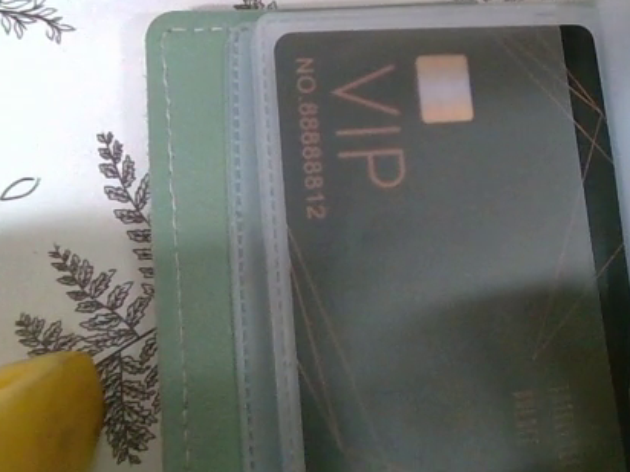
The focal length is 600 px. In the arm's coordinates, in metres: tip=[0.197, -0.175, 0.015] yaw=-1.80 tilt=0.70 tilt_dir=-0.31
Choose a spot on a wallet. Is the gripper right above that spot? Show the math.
Wallet: at (194, 294)
Where the gripper would land: (394, 374)
Error right in the image ≈ -0.031 m
Error up in the image ≈ 0.012 m
Image right, in the arm's axes = (cos(yaw), sin(yaw)) = (cos(-1.80), sin(-1.80)) = (-0.227, -0.974)
Image up, in the arm's axes = (-sin(yaw), cos(yaw)) = (0.974, -0.227)
Move = error right × image right + error up × image up = -0.031 × (-0.227, -0.974) + 0.012 × (0.974, -0.227) = (0.019, 0.027) m
Goal = tip + move = (0.197, -0.175) + (0.019, 0.027) = (0.216, -0.148) m
Distance to move = √(0.019² + 0.027²) = 0.033 m
Lined up (within 0.02 m)? 0.033 ≥ 0.02, so no
